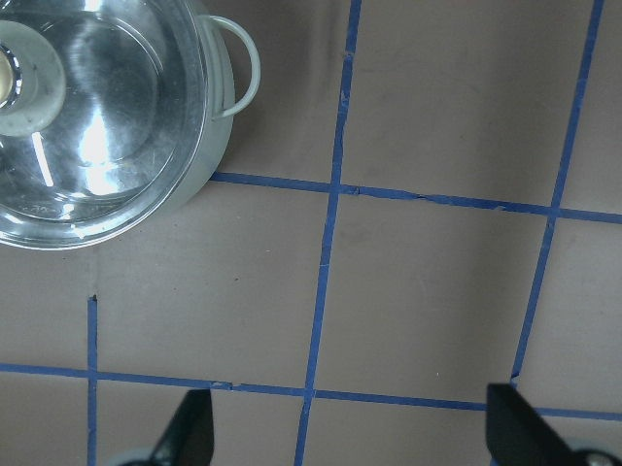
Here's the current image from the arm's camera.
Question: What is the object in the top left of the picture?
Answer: It is a pot with a clear, shiny lid on it.

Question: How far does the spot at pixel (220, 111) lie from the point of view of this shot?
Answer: 35.1 cm

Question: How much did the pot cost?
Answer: I can't tell from the photo what the pot cost.

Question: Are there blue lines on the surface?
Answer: Yes, blue lines cross the surface in a grid.

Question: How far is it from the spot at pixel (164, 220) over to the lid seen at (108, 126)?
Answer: 13.2 cm

